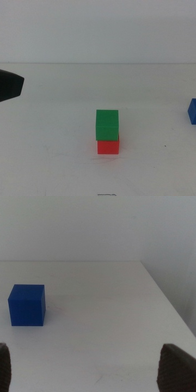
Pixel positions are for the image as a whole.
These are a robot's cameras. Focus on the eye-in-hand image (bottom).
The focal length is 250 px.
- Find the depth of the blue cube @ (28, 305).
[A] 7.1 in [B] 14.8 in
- B
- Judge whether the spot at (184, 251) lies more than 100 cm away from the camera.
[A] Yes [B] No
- B
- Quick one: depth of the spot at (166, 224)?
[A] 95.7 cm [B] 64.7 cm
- B
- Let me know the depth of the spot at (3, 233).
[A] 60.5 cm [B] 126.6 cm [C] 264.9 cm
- A
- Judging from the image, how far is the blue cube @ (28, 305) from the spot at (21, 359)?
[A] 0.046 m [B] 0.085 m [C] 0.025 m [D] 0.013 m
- B
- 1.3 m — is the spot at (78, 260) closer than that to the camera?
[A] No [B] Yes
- B
